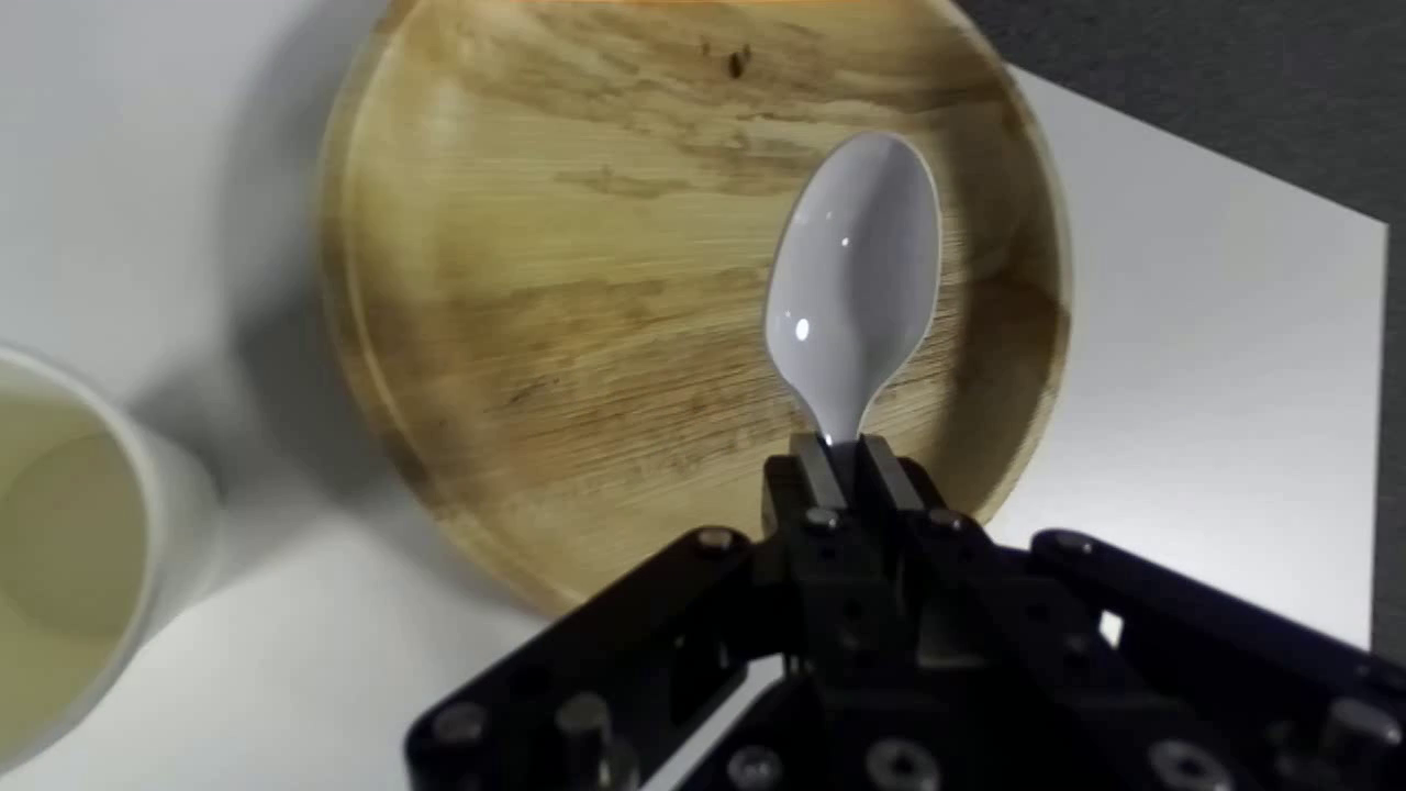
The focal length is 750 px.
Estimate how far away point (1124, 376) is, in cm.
32.2
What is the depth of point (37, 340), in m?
0.206
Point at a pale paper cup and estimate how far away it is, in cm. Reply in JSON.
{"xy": [104, 490], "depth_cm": 20.5}
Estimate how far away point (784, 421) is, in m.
0.266
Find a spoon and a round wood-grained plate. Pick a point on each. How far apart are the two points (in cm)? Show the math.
Spoon: at (851, 294), depth ≈ 16.9 cm
Round wood-grained plate: at (578, 144), depth ≈ 25.5 cm
Offset across the image ≈ 9.7 cm
Depth offset = 25.5 − 16.9 = 8.6 cm
Distance = √(offset across the image² + depth offset²) = √(9.7² + 8.6²) = 13.0 cm
